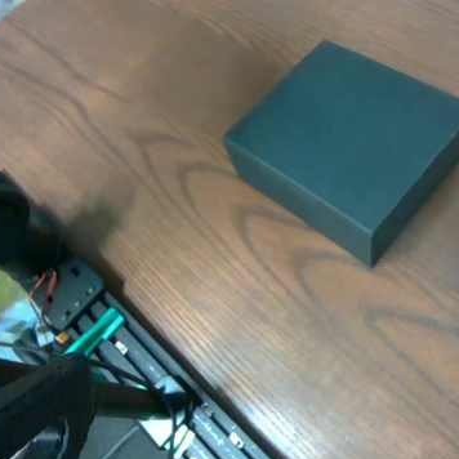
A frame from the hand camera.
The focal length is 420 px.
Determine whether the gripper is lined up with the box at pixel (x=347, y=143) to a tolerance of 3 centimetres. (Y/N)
N

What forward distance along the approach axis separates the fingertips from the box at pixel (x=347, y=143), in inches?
It's 13.9 inches.

